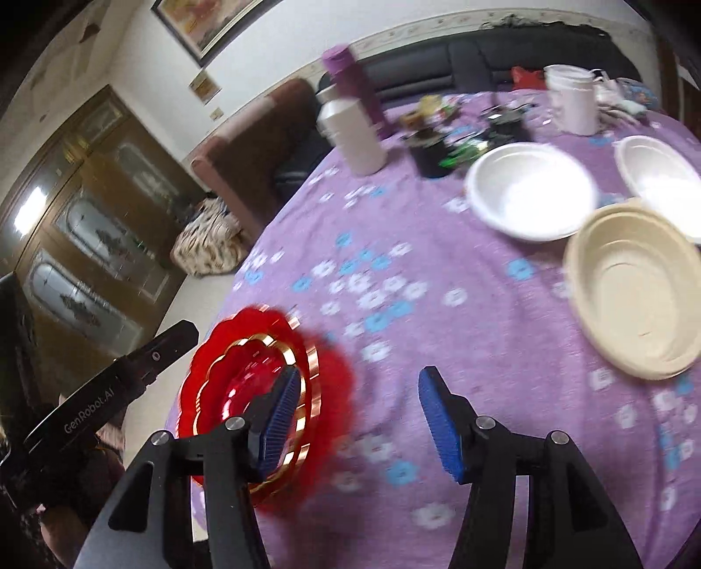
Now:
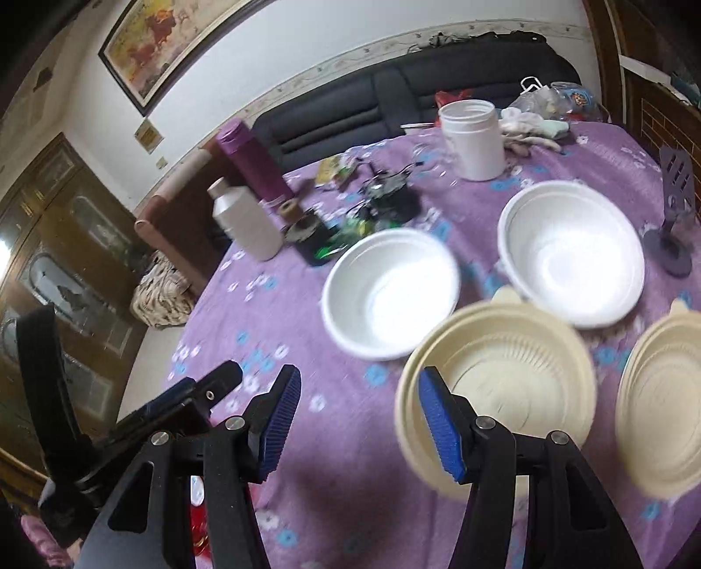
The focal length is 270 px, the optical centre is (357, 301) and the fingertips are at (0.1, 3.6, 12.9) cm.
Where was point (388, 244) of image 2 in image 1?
[524, 154]
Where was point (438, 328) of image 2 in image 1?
[593, 215]
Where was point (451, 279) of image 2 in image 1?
[590, 185]
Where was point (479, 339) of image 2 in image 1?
[619, 240]
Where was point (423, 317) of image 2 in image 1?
[565, 214]
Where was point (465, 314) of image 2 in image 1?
[614, 210]
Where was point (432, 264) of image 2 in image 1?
[566, 173]
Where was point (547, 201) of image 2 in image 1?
[647, 152]
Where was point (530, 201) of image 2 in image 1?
[635, 147]
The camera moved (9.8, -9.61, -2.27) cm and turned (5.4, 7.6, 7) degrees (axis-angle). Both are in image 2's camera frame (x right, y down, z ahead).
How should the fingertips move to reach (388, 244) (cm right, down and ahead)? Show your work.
Same point in image 1: (524, 154)
Lens distortion: too large to triangulate
Depth ~ 27.8 cm
Right of the camera = (x - centre x) * depth / focal length = (388 - 357) * 27.8 / 270 = 3.2 cm
Down from the camera = (y - centre y) * depth / focal length = (244 - 301) * 27.8 / 270 = -5.9 cm
From the fingertips = (right, down, depth) - fingertips = (3.2, -5.9, 27.8) - (0.1, 3.6, 12.9) = (3.1, -9.5, 14.9) cm
Is that point where the fingertips would close? no
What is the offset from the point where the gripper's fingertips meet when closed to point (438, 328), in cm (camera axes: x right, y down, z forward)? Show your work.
Same point in image 1: (593, 215)
Lens distortion: too large to triangulate
Depth ~ 20.3 cm
Right of the camera ~ 6.3 cm
Down from the camera ~ 2.1 cm
From the fingertips = (right, down, depth) - fingertips = (6.3, 2.1, 20.3) - (0.1, 3.6, 12.9) = (6.2, -1.5, 7.4) cm
Is that point where the fingertips would close? no
